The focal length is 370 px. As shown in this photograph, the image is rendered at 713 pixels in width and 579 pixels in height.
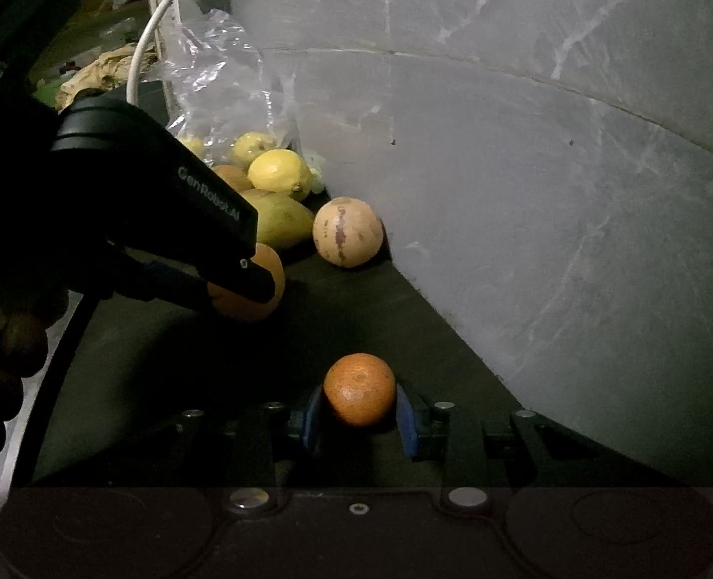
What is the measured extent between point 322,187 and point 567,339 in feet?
0.88

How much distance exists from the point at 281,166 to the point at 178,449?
26.9 cm

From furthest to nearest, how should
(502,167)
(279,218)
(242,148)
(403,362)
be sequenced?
1. (242,148)
2. (279,218)
3. (403,362)
4. (502,167)

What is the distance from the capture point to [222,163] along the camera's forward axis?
0.38 m

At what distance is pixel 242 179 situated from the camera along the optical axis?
0.29m

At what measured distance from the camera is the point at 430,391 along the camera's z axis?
17.9cm

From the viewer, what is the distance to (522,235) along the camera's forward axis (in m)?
0.14

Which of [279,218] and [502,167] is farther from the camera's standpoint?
[279,218]

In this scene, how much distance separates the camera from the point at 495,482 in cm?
6.0

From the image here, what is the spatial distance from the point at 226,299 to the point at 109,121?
126 millimetres

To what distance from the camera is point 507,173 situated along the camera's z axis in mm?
136

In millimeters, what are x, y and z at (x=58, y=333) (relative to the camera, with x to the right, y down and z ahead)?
(-212, 29, 200)

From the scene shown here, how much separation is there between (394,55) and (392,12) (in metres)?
0.03

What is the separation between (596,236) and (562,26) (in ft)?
0.24

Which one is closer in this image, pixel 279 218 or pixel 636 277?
pixel 636 277

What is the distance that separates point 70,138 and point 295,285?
18.9 centimetres

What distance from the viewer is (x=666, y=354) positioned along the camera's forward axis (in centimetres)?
8.8

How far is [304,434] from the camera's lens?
0.10 meters

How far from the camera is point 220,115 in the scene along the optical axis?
0.35 m

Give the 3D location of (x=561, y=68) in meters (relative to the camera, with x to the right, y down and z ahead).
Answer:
(0.066, -0.073, 0.092)

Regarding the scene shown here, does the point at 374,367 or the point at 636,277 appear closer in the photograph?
the point at 636,277

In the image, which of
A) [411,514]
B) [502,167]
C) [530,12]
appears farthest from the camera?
[502,167]

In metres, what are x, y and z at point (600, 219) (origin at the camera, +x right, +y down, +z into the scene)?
(0.080, -0.024, 0.102)
